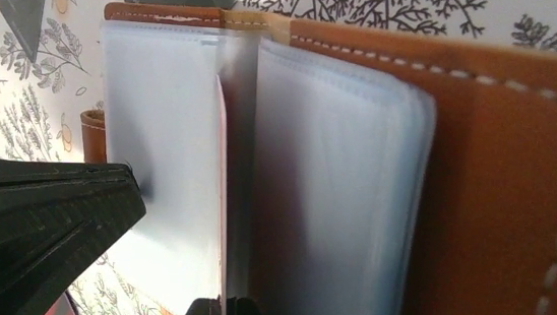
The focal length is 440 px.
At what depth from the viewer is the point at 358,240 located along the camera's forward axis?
0.241 feet

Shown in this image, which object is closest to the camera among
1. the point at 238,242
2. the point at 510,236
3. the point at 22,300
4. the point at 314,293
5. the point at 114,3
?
the point at 510,236

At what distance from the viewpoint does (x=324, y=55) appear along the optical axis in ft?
0.273

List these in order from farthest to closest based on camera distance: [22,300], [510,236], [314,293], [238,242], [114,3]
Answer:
[114,3]
[22,300]
[238,242]
[314,293]
[510,236]

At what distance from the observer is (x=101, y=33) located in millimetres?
135

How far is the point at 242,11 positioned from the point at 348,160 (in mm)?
56

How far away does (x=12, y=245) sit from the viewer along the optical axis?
0.443 feet

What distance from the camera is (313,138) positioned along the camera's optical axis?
0.082 metres

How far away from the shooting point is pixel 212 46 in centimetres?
10.6

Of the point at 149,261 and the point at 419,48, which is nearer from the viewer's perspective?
the point at 419,48

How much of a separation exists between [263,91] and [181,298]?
80 millimetres

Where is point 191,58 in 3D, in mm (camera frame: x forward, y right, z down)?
(112, -23, -26)

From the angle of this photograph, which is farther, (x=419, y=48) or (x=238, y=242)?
(x=238, y=242)

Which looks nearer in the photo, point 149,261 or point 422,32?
point 422,32

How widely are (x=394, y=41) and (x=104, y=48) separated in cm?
9.8

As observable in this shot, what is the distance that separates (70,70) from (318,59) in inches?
5.55

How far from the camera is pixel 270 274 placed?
96 mm

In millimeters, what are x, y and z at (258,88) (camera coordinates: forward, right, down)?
(98, -5, -15)

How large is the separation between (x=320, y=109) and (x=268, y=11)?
0.126ft

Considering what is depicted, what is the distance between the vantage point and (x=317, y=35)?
0.088m

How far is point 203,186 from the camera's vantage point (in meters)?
0.120

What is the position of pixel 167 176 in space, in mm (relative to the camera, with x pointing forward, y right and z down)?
(130, -34, 6)
